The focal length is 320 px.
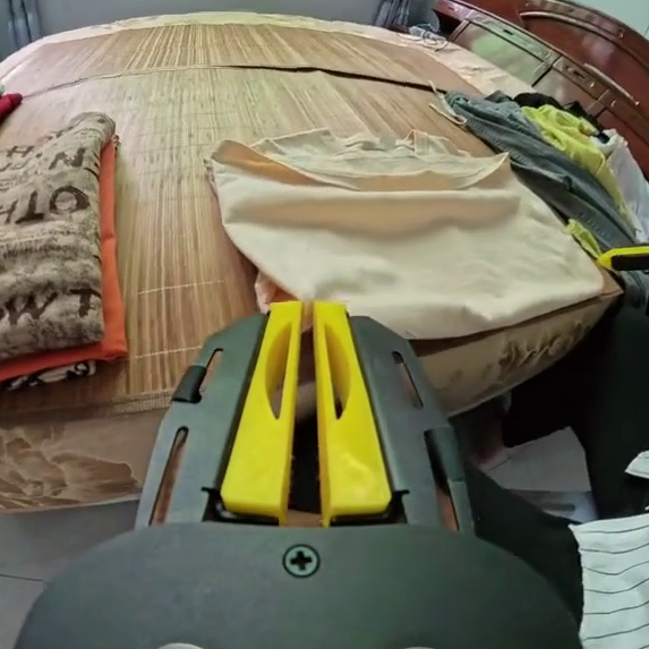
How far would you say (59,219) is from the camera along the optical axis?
0.23 meters

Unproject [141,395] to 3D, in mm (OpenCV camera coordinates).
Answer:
(-158, 63, 246)

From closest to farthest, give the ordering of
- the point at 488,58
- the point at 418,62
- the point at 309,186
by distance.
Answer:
the point at 309,186
the point at 418,62
the point at 488,58

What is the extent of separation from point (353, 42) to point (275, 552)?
1559 millimetres

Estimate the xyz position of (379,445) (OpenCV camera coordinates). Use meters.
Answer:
(0.014, 0.030, 0.075)

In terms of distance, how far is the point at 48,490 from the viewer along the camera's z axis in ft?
0.81

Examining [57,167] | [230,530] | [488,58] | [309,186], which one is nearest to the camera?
[230,530]

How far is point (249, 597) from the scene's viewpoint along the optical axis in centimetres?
4.1

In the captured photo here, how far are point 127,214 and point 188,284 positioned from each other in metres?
0.15

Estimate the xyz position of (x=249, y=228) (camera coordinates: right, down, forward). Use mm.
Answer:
(-84, -109, 346)

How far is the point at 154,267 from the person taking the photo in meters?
0.31

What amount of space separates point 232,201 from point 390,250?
0.666ft

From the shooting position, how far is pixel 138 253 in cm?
31.9

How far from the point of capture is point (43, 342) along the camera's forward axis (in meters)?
0.20

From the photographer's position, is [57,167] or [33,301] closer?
[33,301]

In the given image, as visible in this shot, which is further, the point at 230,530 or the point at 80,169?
the point at 80,169

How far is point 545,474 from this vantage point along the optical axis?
890mm

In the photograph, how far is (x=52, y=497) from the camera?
25.9cm

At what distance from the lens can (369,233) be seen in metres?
0.40

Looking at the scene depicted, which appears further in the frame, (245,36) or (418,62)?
(418,62)

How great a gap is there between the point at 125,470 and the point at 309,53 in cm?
115.6

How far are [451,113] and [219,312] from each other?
86.3 cm

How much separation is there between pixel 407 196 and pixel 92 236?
0.39 metres
